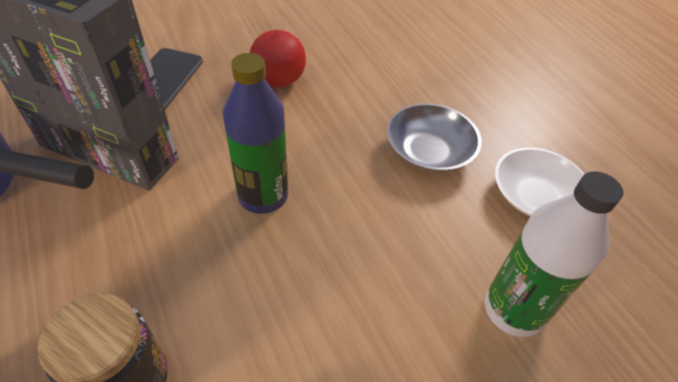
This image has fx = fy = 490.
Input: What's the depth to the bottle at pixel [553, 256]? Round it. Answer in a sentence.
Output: The camera is separated from the bottle at pixel [553, 256] by 38 cm.
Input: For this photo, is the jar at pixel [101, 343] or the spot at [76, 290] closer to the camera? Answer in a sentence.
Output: Measured from the camera, the closer of the jar at pixel [101, 343] and the spot at [76, 290] is the jar at pixel [101, 343].
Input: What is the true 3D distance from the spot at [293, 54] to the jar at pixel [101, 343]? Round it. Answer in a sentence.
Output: Going straight from the spot at [293, 54] to the jar at pixel [101, 343] covers 44 cm.
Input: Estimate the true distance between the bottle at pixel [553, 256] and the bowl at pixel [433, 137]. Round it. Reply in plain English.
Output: Straight-line distance, the bottle at pixel [553, 256] to the bowl at pixel [433, 137]: 30 cm.
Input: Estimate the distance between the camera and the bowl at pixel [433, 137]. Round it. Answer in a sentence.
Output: The depth of the bowl at pixel [433, 137] is 65 cm.
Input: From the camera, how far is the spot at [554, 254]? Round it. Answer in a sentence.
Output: The camera is separated from the spot at [554, 254] by 38 cm.
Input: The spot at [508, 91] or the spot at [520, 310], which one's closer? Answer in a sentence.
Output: Of the two, the spot at [520, 310] and the spot at [508, 91], the one nearest the camera is the spot at [520, 310].
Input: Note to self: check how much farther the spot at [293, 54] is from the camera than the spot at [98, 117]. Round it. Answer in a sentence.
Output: Seen from the camera, the spot at [293, 54] lies further off than the spot at [98, 117] by about 16 cm.
